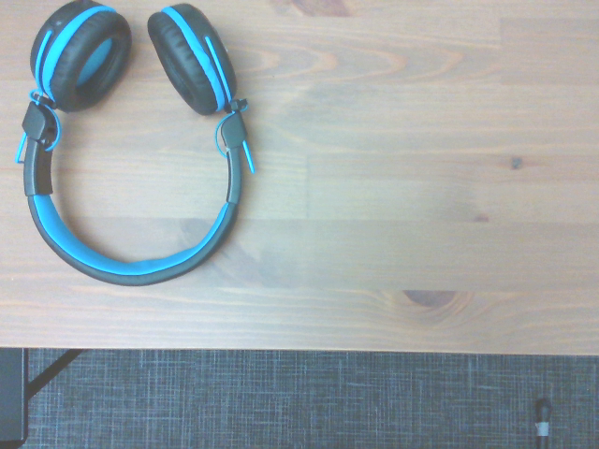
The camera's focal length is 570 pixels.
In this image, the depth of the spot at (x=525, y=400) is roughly 1040 mm.
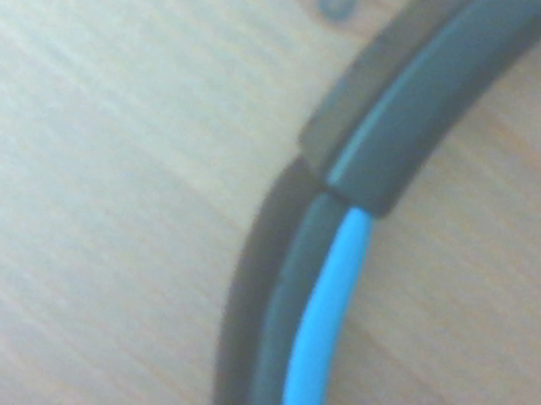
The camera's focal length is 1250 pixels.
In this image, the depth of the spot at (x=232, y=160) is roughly 154 mm.
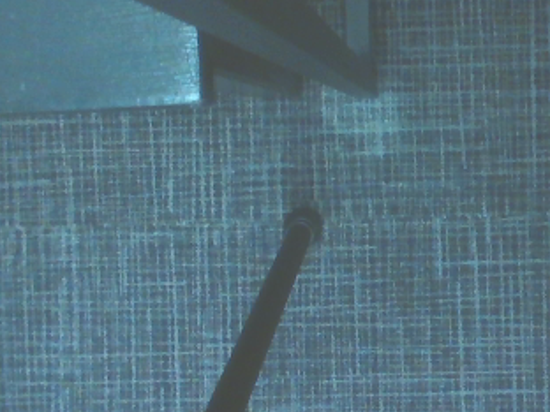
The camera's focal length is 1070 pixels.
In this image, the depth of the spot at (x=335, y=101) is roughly 913 mm.
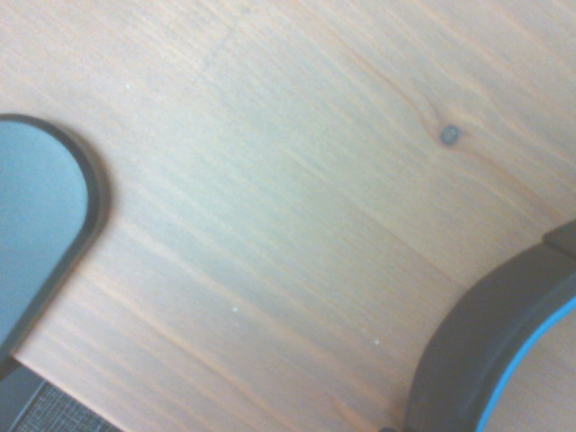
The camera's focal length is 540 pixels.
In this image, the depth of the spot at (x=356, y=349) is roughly 148 mm.
